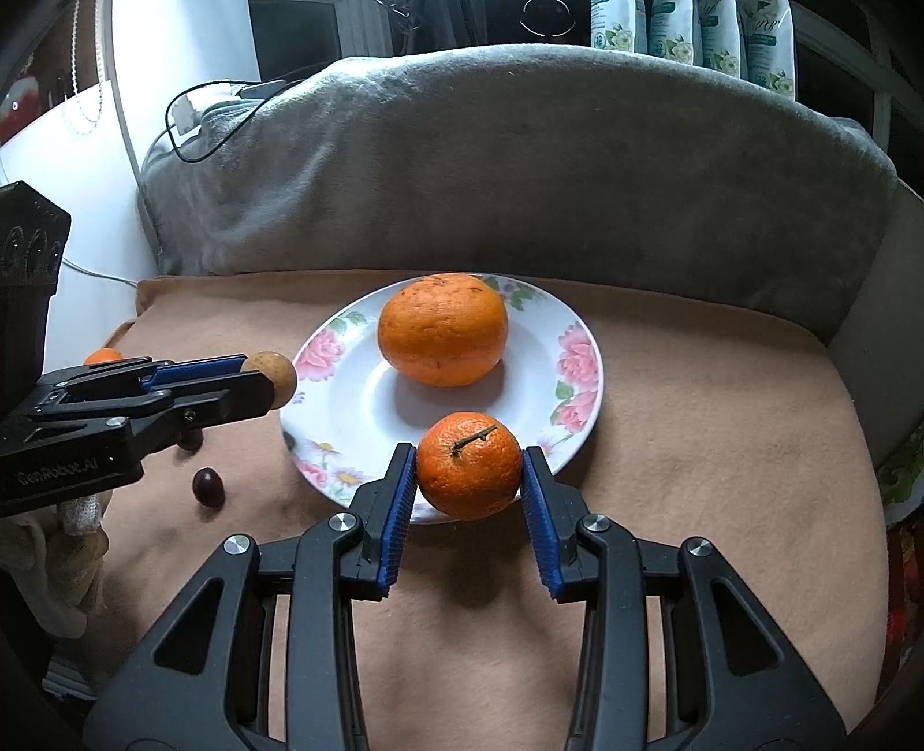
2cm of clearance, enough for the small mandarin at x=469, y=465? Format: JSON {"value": false}
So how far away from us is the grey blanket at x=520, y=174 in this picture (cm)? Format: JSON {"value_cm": 20.5}
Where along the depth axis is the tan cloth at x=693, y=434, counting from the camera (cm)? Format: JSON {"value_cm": 16.7}
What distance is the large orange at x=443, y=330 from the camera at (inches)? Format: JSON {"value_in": 6.7}
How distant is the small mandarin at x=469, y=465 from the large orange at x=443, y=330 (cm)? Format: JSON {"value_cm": 8.3}
